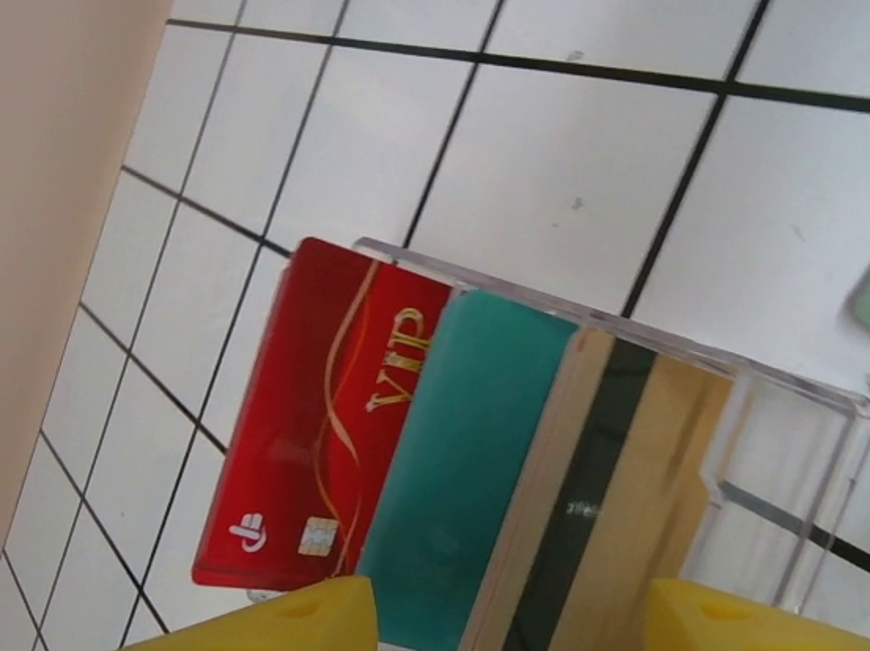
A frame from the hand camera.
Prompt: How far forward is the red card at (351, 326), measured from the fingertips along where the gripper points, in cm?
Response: roughly 7.7 centimeters

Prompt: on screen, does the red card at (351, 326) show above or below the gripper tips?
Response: above

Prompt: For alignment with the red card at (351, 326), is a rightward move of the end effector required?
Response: no

